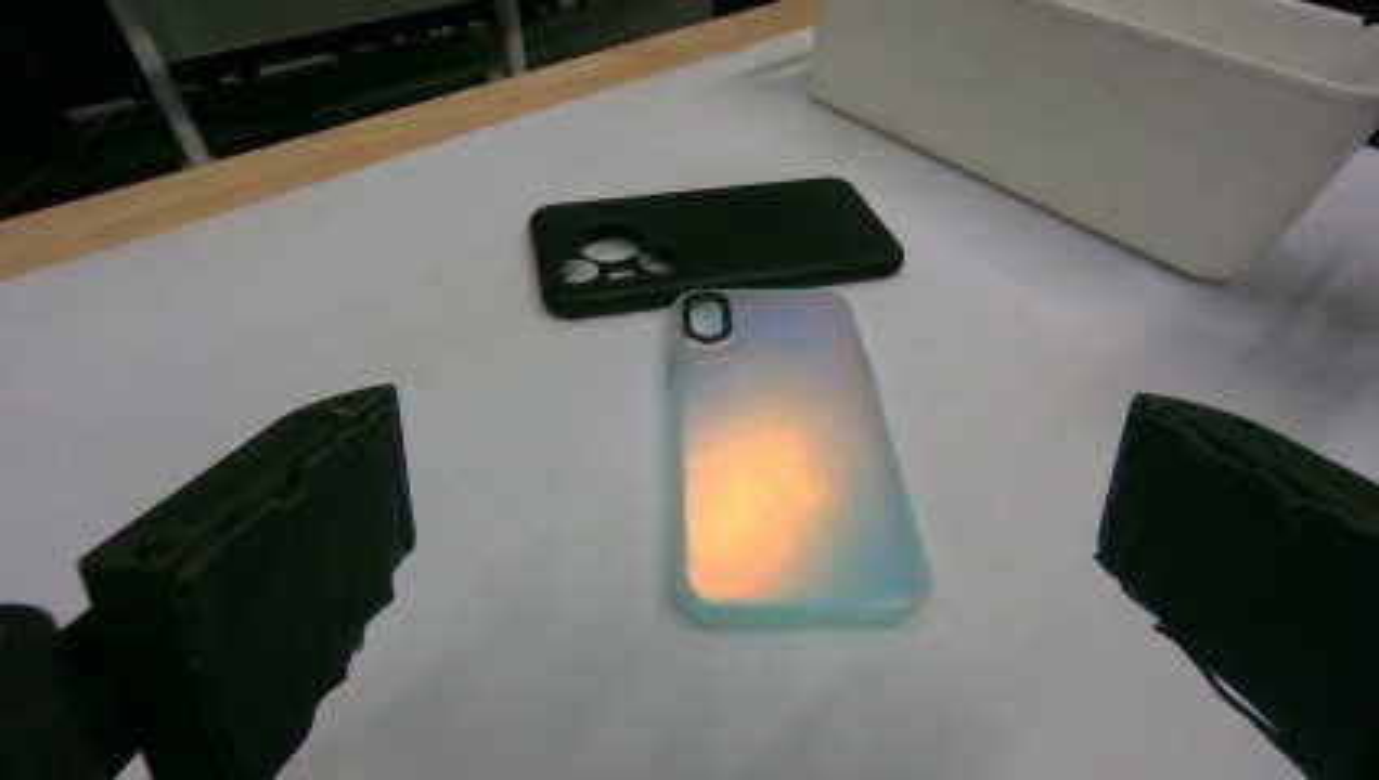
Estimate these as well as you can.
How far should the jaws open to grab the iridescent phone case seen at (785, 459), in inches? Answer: I'd put it at 3 inches.
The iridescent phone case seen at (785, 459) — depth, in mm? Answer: About 244 millimeters.
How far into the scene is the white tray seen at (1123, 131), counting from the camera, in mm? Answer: Roughly 317 millimeters.
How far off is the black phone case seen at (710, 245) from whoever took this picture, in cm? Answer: 32 centimeters or so.
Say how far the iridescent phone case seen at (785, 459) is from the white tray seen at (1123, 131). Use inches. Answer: Straight line: 9 inches.
